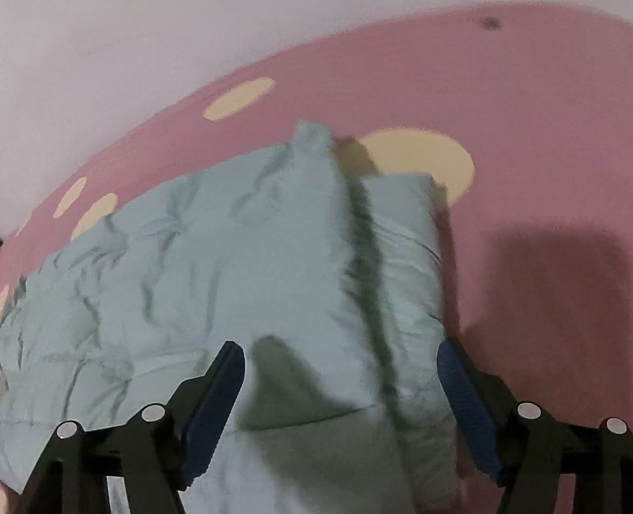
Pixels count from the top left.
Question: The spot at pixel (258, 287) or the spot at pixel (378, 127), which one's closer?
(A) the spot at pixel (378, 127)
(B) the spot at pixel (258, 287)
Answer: (B)

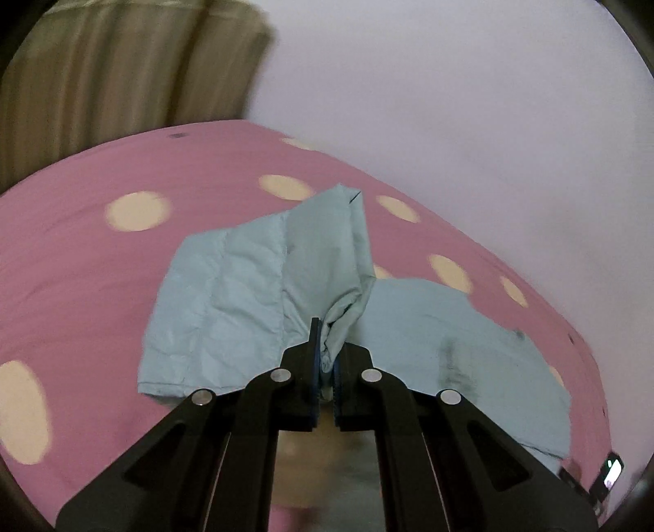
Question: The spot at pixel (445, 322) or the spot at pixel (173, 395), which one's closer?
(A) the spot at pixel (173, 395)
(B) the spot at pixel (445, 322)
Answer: (A)

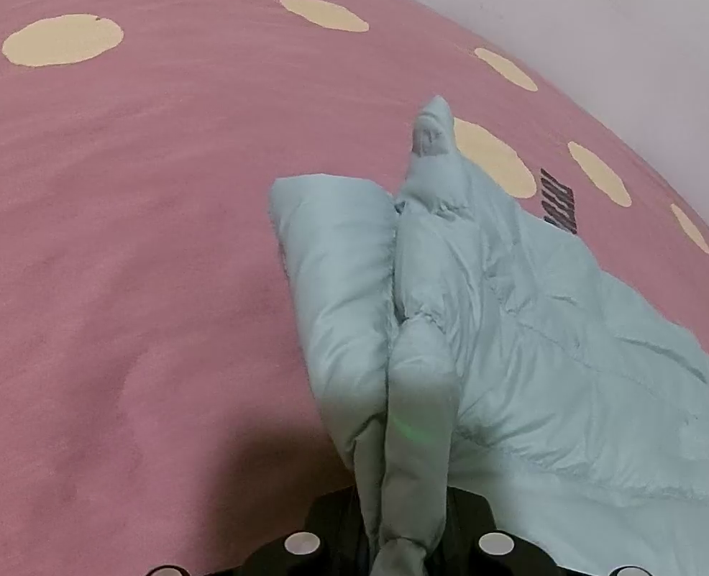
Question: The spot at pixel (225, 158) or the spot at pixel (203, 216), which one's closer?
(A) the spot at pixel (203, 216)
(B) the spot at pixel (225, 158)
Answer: (A)

